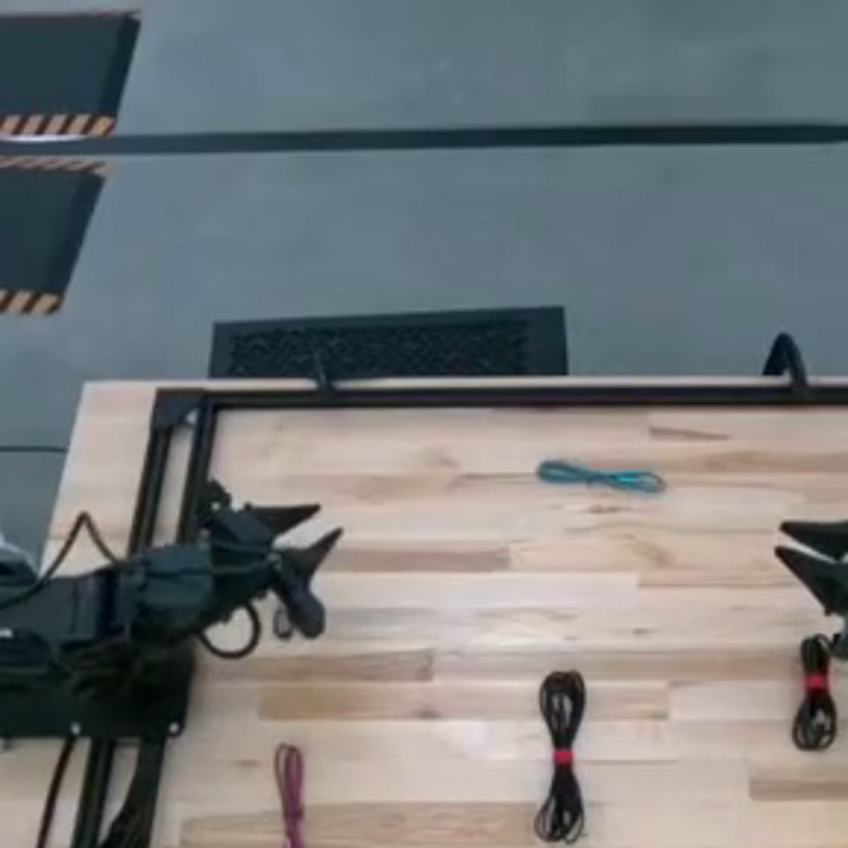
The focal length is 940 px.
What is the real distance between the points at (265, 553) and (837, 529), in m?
0.54
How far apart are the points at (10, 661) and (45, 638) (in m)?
0.09
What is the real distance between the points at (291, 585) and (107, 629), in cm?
16.5
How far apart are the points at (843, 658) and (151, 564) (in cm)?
61.3
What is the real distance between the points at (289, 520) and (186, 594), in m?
0.18
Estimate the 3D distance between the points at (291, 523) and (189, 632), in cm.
15.6
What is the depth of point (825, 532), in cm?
89.7
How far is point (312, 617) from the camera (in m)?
0.88
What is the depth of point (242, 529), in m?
0.85
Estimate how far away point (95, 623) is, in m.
0.82
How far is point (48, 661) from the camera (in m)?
0.89
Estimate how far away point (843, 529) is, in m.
0.89
